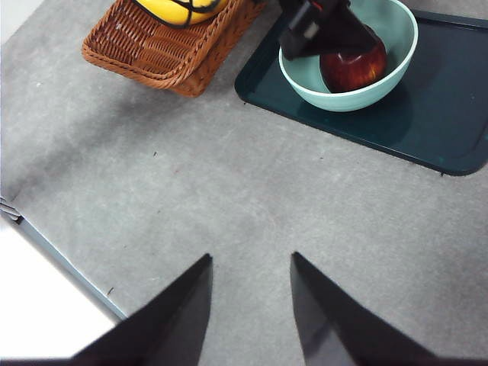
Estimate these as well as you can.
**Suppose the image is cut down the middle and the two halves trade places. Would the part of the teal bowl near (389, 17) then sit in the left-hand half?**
yes

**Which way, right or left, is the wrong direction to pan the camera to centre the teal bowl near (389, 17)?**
left

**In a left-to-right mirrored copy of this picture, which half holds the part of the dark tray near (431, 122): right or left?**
left

